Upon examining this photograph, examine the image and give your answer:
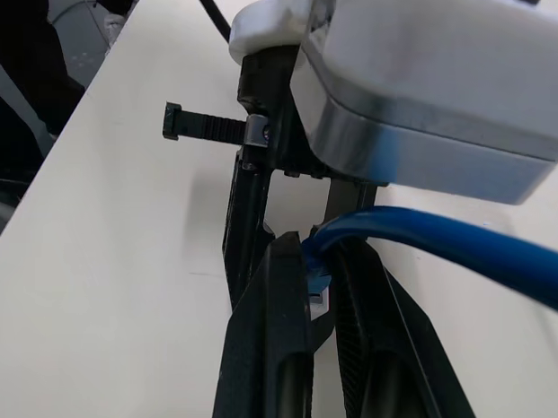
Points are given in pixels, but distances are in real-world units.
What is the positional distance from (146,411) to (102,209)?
0.087 metres

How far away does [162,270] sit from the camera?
5.89 inches

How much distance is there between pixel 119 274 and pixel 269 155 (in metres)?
0.085

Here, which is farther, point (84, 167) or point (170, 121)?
point (84, 167)

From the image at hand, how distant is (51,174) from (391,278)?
16.3cm

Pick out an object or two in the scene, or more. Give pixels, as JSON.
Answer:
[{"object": "cable", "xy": [444, 239]}]

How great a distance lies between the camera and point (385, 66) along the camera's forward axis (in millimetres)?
51

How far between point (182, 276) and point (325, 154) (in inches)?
4.24

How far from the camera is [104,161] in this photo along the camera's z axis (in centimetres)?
17.3

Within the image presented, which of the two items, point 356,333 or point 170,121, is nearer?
point 356,333

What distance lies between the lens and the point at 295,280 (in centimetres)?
7.1

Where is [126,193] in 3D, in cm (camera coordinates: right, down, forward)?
(-7.1, -0.7, 16.6)

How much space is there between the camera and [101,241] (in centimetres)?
15.2

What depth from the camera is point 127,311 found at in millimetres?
139

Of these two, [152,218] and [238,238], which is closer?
[238,238]

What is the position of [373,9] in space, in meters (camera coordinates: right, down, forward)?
(0.013, -0.028, 0.050)

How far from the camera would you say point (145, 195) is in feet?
0.546

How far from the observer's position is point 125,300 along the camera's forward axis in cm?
14.1
